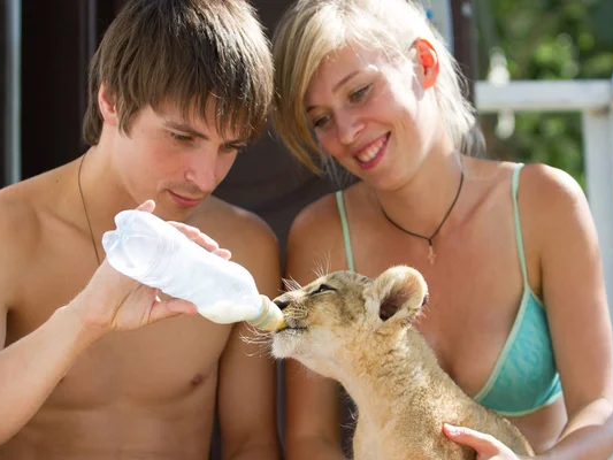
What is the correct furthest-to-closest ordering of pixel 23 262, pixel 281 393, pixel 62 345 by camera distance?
pixel 281 393 → pixel 23 262 → pixel 62 345

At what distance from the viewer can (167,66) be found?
3110 millimetres

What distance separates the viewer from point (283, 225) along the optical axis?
14.7ft

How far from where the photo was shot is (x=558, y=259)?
3477 millimetres

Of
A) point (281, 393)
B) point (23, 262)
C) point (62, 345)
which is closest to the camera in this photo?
point (62, 345)

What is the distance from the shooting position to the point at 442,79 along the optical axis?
384cm

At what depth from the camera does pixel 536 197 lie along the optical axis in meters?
3.60

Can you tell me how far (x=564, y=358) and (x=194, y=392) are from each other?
122 cm

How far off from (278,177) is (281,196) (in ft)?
0.26

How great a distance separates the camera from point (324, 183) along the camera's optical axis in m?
4.52

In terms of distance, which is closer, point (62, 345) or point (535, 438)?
point (62, 345)

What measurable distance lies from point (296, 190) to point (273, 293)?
3.06 ft

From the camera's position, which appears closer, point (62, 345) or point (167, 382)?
point (62, 345)

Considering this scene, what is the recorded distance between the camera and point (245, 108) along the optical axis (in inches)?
125

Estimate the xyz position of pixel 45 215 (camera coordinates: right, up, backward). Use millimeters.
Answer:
(-838, 46, -3374)

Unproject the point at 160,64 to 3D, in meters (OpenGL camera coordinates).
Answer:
(-0.43, 0.49, -3.11)

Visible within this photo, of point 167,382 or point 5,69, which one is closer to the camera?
point 167,382

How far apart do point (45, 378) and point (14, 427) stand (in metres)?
0.21

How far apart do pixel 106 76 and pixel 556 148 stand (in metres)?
11.5

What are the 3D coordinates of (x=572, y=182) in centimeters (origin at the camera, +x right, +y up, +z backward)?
(92, 16, -362)

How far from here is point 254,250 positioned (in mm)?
3686

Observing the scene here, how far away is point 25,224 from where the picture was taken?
3.30m

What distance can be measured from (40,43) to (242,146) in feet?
5.28
